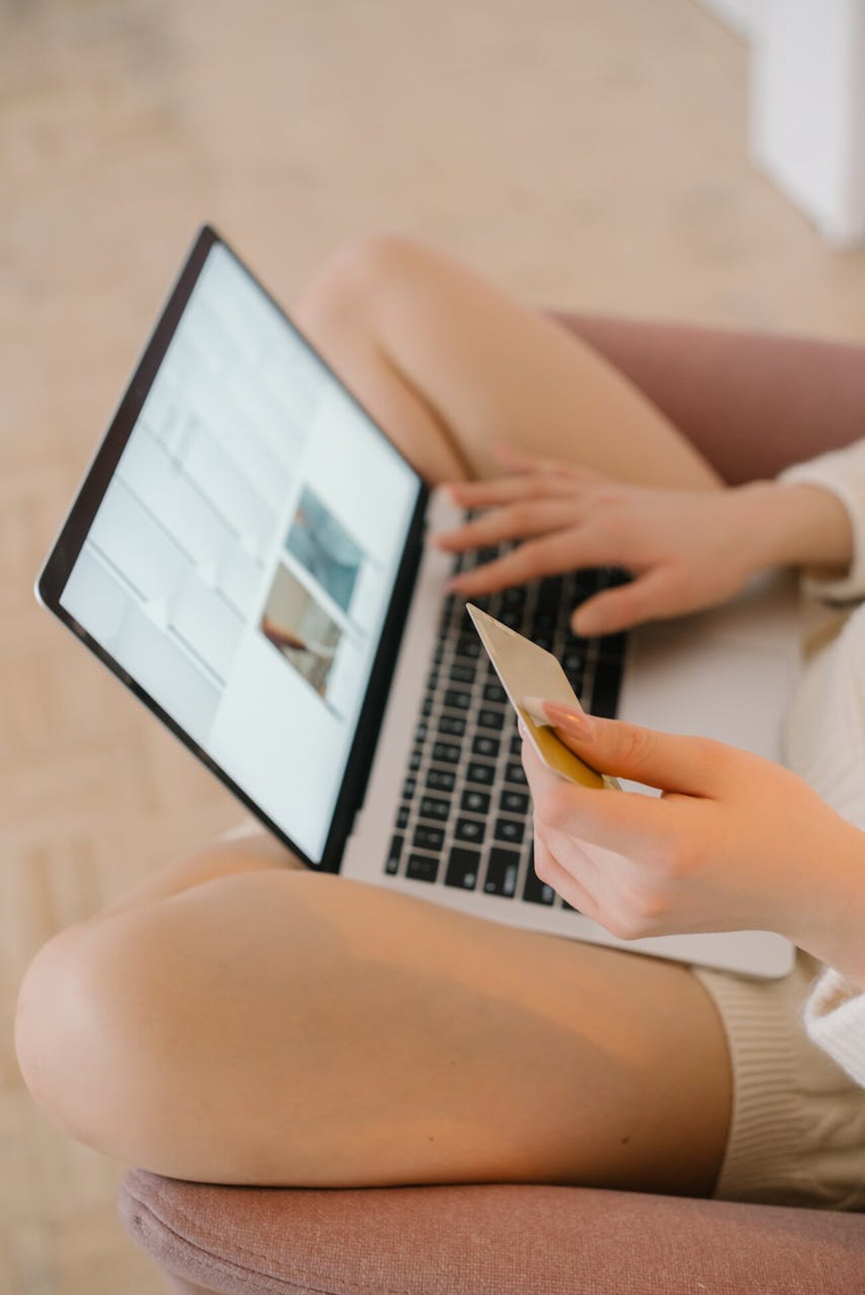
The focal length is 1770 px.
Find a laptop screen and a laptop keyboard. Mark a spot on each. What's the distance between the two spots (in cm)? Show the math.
Laptop screen: pixel (247, 552), depth ≈ 79.7 cm
Laptop keyboard: pixel (486, 742), depth ≈ 85.6 cm
Difference in the image plane ≈ 14.2 cm
Depth difference = 85.6 - 79.7 = 5.9 cm
Total distance = √(difference in the image plane² + depth difference²) = √(14.2² + 5.9²) = 15.4 cm
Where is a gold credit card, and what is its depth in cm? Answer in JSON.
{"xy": [535, 683], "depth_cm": 59.1}
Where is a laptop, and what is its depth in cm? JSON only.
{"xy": [358, 625], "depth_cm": 85.8}
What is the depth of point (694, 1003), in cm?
76.9
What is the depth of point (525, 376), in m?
0.904
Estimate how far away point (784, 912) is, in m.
0.625
